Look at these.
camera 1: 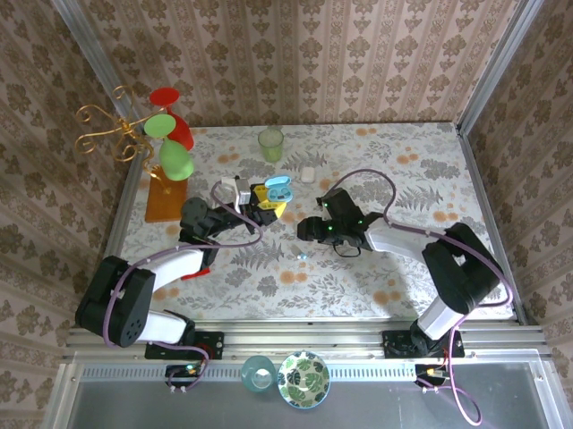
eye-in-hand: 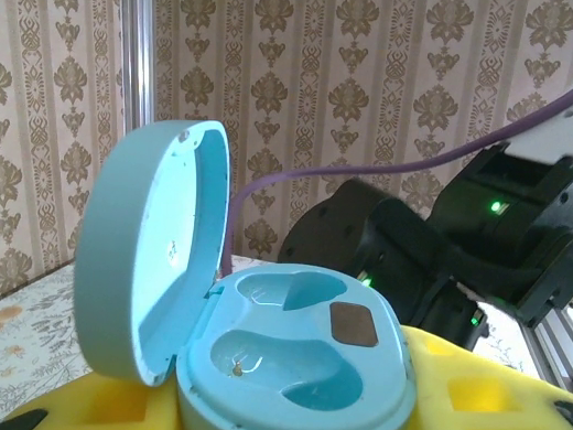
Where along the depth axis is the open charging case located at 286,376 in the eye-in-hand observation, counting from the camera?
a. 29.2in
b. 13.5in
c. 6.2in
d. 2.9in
d.

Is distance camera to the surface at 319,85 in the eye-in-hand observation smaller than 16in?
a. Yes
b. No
b.

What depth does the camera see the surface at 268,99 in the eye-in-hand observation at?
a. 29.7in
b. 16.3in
a.

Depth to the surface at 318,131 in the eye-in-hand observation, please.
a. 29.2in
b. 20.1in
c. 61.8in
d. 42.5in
a.

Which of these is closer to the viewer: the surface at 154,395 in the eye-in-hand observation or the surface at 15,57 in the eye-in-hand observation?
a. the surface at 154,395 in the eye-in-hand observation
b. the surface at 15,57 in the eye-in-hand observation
a.

